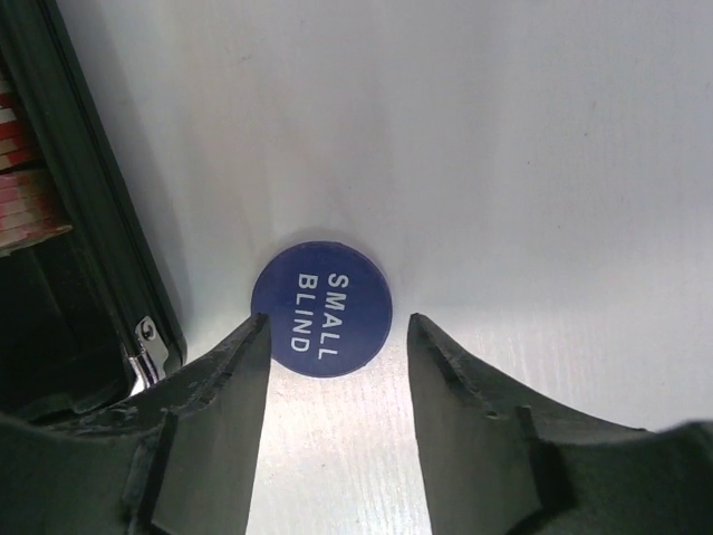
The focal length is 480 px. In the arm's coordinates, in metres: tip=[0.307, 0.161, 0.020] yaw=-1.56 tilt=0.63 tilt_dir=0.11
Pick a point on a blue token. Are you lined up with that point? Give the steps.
Blue token: pixel (321, 289)
Going straight down, the gripper lands at: (341, 312)
Gap right in the image ≈ -0.007 m
Gap up in the image ≈ 0.008 m
Image right, in the arm's axes = (cos(yaw), sin(yaw)) = (cos(-1.56), sin(-1.56)) = (0.011, -1.000)
Image up, in the arm's axes = (-sin(yaw), cos(yaw)) = (1.000, 0.011)
Move = gap right × image right + gap up × image up = -0.007 × (0.011, -1.000) + 0.008 × (1.000, 0.011) = (0.008, 0.007) m
Target = tip + move = (0.307, 0.161) + (0.008, 0.007) = (0.315, 0.168) m
Distance to move = √(0.008² + 0.007²) = 0.011 m
Lined up (within 0.02 m)? 0.011 < 0.02, so yes
